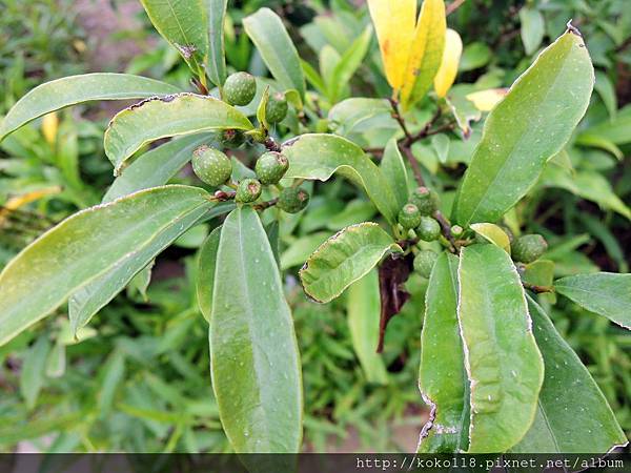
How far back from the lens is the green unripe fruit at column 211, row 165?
Around 25.8 centimeters.

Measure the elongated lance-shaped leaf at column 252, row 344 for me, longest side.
Roughly 7.2 centimeters at its longest.

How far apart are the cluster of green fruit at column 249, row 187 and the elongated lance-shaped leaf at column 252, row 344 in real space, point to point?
It comes to 5.0 centimeters.

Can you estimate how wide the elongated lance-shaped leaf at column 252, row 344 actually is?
2.5 centimeters wide.

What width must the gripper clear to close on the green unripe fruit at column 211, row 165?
I'd estimate 1.1 centimeters.

